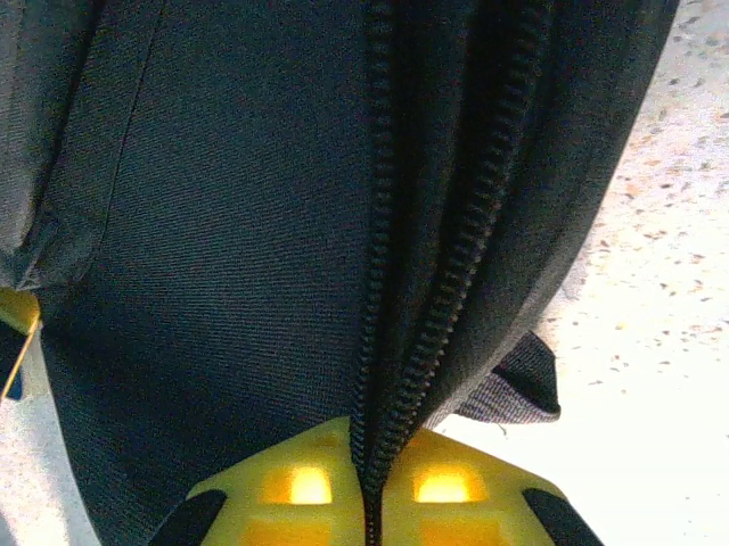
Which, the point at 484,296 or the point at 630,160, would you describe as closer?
the point at 484,296

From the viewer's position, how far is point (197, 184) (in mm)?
143

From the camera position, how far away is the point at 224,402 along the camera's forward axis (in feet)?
0.452

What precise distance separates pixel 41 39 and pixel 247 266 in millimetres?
113

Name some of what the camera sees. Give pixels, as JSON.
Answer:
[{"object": "zip", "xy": [382, 228]}]

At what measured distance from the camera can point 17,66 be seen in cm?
15.7

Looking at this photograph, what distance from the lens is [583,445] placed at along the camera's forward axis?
164 mm

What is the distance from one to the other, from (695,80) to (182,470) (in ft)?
0.624

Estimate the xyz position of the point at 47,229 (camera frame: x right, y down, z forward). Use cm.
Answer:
(-12.7, -1.9, 17.6)

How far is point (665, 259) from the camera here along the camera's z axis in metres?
0.141

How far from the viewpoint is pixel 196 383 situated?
0.142 meters

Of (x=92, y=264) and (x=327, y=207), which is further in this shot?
(x=92, y=264)

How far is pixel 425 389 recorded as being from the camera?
0.077 metres

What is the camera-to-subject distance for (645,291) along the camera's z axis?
14.5cm

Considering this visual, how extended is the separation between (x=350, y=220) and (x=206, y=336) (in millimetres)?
59

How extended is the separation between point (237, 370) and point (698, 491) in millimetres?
159

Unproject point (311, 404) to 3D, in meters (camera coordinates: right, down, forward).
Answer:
(-0.016, 0.036, 0.128)

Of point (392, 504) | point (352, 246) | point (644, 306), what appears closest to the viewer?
point (392, 504)
